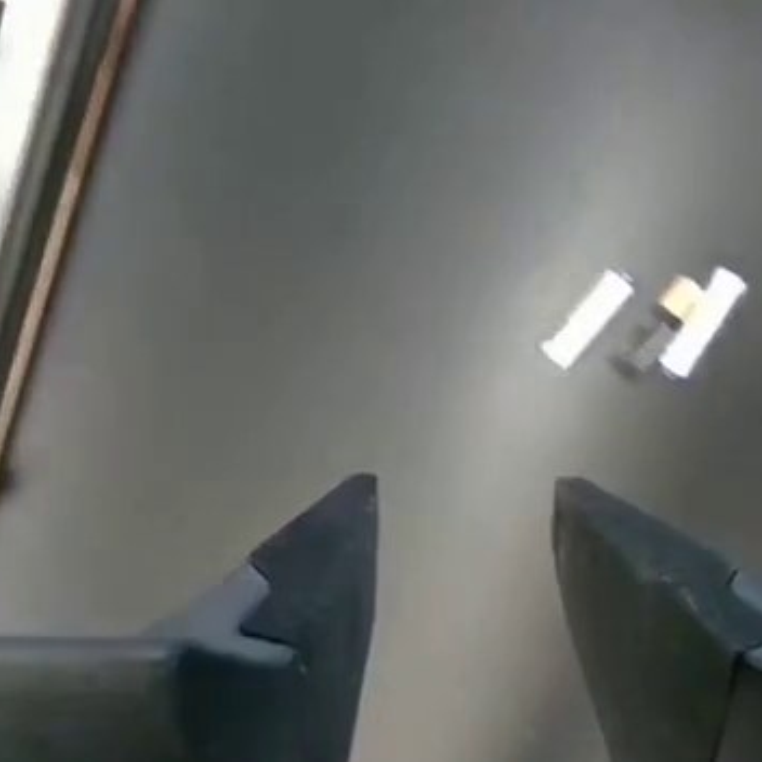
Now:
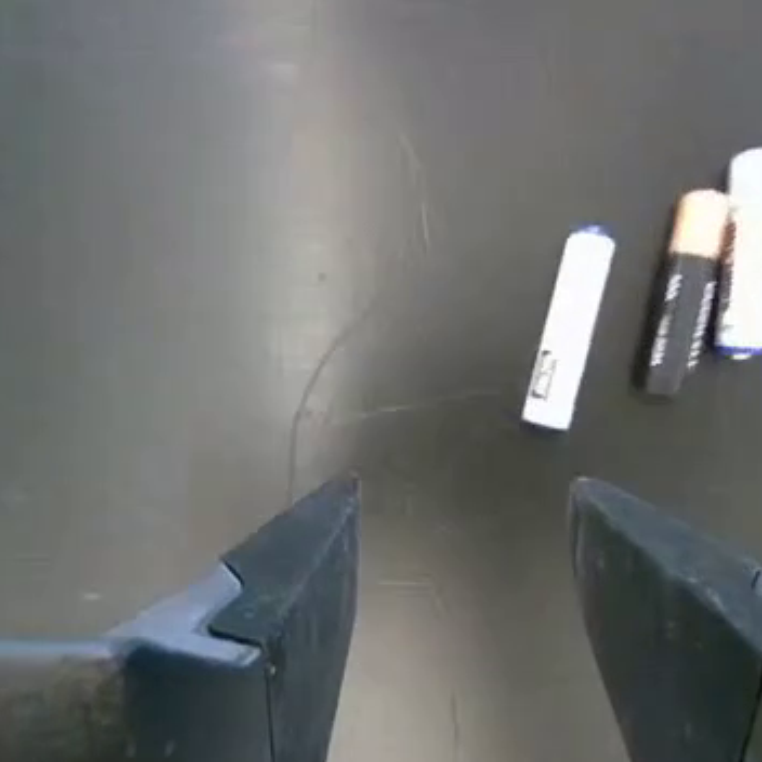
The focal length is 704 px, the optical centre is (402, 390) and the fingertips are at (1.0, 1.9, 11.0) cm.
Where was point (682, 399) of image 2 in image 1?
[643, 380]
